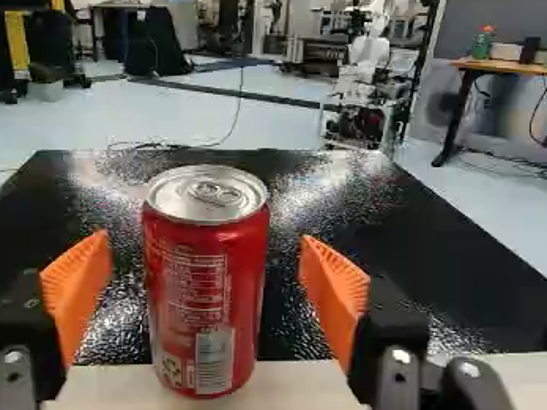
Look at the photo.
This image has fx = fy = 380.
The distance of the spot at (470, 74) from the single red soda can near (207, 284) is about 10 ft.
Measured from the camera, the spot at (511, 68) is 8 ft away.
The Euclidean distance from the spot at (131, 130) to the spot at (426, 122) measures 8 ft.
The spot at (38, 231) and the spot at (253, 123) sit about 11 ft from each other.
The range from the camera to the spot at (289, 81) is 18 ft.
Between the single red soda can near (207, 284) and the spot at (38, 231), the one that lies farther from the camera is the spot at (38, 231).
